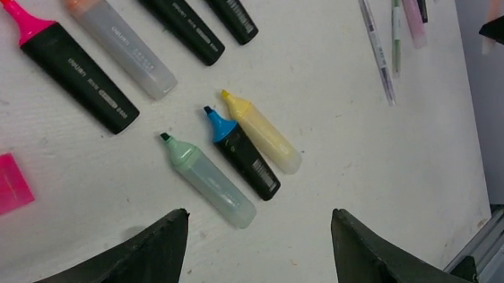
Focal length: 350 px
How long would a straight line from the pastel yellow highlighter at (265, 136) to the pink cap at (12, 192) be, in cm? 18.3
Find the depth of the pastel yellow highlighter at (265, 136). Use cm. 31.0
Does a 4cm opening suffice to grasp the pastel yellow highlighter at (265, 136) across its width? yes
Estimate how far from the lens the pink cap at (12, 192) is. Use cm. 19.0
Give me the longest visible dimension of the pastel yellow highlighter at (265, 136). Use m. 0.101
